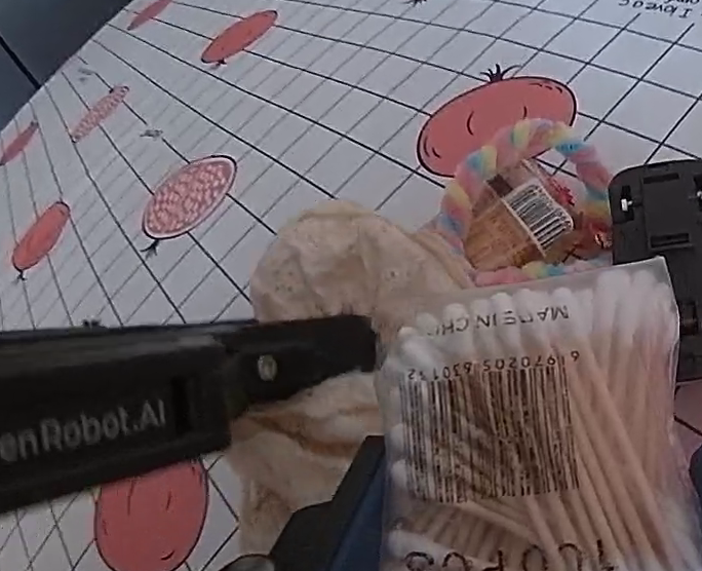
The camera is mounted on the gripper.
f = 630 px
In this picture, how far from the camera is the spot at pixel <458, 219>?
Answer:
That's 7.4 inches.
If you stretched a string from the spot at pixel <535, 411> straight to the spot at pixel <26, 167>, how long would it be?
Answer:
The distance is about 24.2 inches.
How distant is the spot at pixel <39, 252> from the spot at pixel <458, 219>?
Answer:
It's about 14.2 inches.
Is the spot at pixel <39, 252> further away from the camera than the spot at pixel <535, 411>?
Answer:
yes
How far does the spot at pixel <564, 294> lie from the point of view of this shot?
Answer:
Close to 4.6 inches.
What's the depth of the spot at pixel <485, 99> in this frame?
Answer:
Depth: 10.6 inches.
